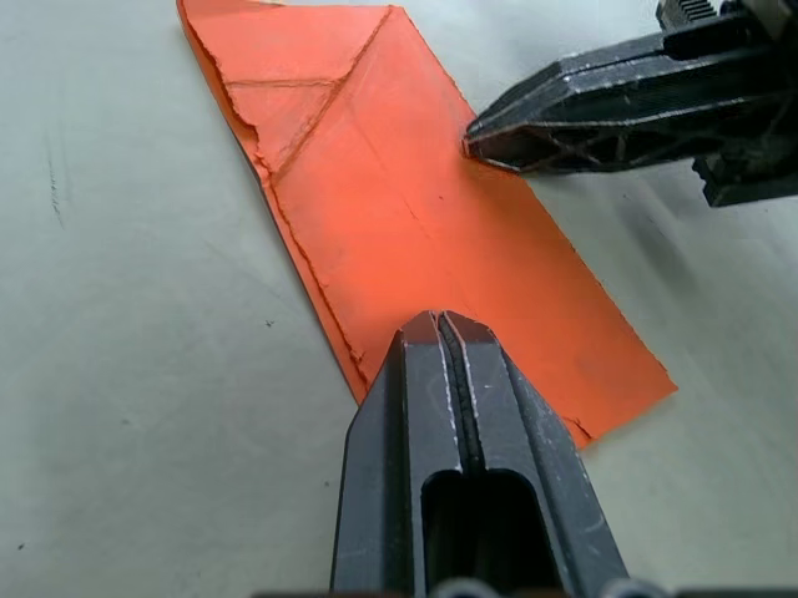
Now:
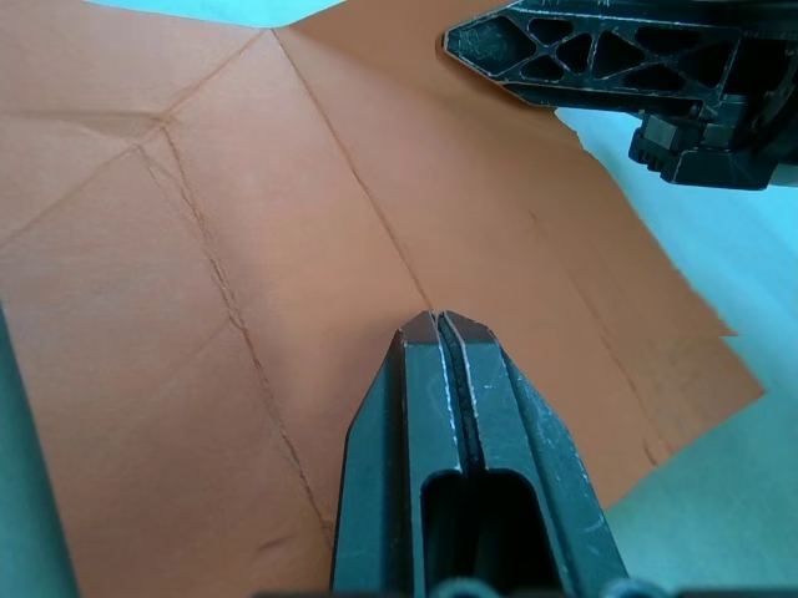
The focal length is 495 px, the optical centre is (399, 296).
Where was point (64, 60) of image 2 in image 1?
[279, 41]
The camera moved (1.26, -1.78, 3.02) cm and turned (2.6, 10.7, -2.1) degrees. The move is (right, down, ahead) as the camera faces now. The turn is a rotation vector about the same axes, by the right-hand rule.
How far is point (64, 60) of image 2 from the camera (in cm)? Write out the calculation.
Same point in image 1: (279, 41)
Lens distortion: small
Without the rotation = (279, 41) rotated by (-2.6, -10.7, 2.1) degrees = (189, 48)
Shift in x = 189 − 64 = 125 px
Pixels from centre = 189 − 399 = -210 px
Depth = (focal length × move right − pixels from centre × move ahead) ÷ shift = (495 × 1.26 − (-210) × 3.02) ÷ 125 = (623.7 − (-634.2)) ÷ 125 = 1257.9 ÷ 125 = 10.1 cm
